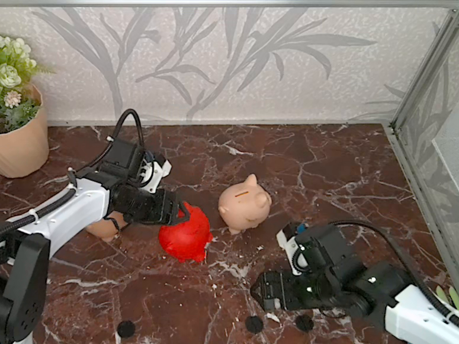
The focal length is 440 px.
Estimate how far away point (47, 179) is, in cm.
111.4
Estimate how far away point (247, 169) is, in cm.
113.4
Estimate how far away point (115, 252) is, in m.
0.98
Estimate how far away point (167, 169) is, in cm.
89.7
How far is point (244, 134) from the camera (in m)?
1.21
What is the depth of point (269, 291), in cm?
73.6
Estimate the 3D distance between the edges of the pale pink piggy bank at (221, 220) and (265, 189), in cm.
12.0
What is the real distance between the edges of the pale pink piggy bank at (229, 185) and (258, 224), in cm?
10.7
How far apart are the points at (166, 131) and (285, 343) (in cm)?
61.8
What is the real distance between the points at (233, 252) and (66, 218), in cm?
49.8
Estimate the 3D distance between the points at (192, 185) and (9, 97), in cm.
48.8
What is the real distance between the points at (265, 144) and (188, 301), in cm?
49.3
